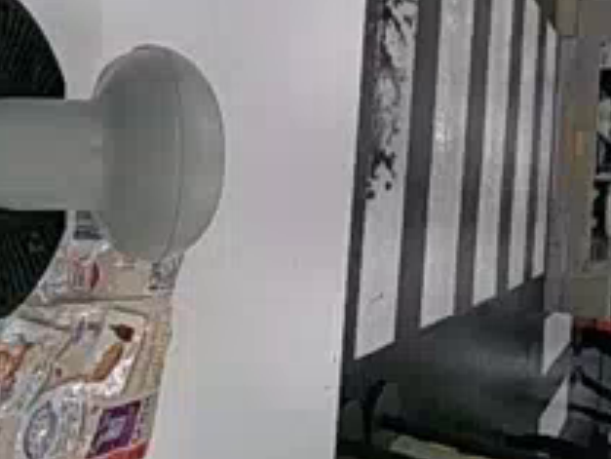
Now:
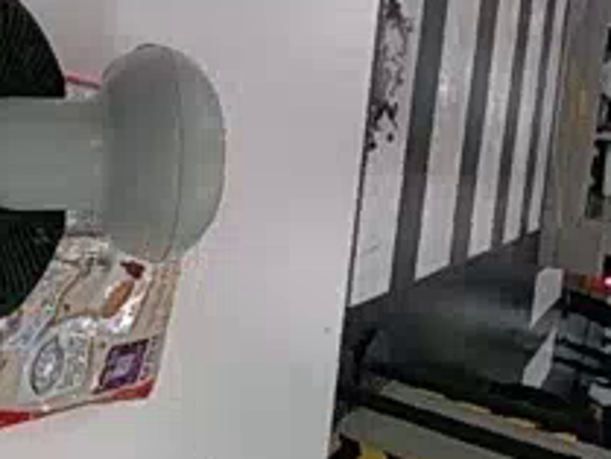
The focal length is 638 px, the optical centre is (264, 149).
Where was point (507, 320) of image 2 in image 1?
[517, 368]
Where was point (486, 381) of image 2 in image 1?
[501, 433]
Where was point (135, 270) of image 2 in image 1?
[125, 333]
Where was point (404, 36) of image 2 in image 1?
[397, 86]
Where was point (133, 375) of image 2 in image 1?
[125, 438]
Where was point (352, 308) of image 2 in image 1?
[359, 360]
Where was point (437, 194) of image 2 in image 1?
[438, 241]
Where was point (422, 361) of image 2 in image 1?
[432, 413]
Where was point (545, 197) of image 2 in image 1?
[548, 240]
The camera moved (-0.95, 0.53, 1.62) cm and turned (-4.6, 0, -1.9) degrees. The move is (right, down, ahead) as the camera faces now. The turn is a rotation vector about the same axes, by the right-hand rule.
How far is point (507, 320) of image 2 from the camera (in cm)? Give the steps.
Same point in image 1: (517, 368)
Lens distortion: small
Without the rotation = (517, 368) rotated by (4.6, 0, 1.9) degrees = (504, 320)
Shift in x = 504 - 507 = -3 px, too small to triangulate
Estimated depth ~ 516.2 cm
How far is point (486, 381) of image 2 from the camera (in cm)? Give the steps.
Same point in image 1: (501, 433)
Lens distortion: small
Without the rotation = (501, 433) rotated by (4.6, 0, 1.9) degrees = (485, 381)
Shift in x = 485 - 486 = -1 px, too small to triangulate
Estimated depth ~ 475.4 cm
